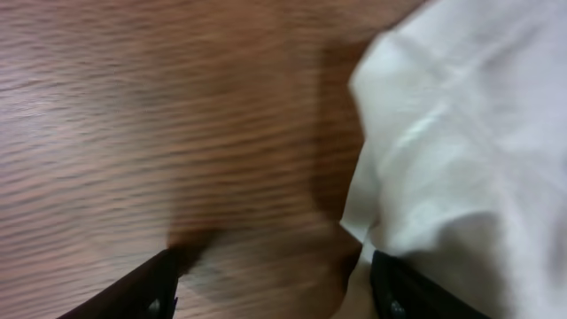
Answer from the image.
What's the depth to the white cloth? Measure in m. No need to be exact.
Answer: 0.09
